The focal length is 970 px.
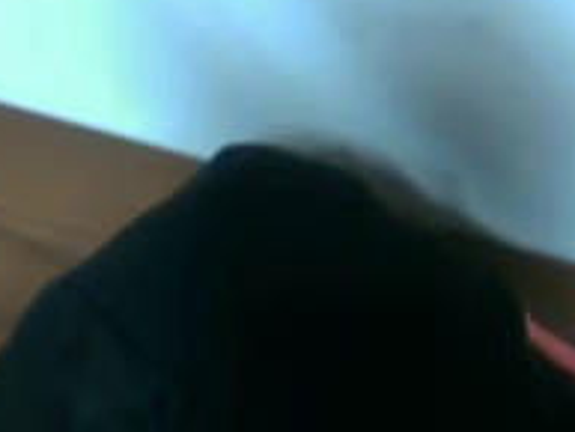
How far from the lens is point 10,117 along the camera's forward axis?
0.553 metres

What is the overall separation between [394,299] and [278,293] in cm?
3.8

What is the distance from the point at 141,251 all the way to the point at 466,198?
7.85 inches

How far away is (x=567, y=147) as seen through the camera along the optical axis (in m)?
0.436

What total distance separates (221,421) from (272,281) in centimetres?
5.4

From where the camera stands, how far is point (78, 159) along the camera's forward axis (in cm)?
53.7

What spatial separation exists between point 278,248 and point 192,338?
45 mm

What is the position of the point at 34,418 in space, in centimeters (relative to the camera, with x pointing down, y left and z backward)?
(6.8, 8.5, -31.4)

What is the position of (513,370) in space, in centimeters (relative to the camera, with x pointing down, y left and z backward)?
(5.0, -7.1, -32.5)

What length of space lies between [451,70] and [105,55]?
0.175 m

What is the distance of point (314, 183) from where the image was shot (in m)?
0.357

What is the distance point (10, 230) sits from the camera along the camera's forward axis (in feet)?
1.679

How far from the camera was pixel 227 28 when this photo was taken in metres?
0.441

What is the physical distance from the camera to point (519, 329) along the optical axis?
33.4 cm

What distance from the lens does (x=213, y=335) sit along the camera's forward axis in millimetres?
320

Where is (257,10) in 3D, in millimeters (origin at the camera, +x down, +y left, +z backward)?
(-90, 15, -427)

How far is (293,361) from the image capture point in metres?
0.316
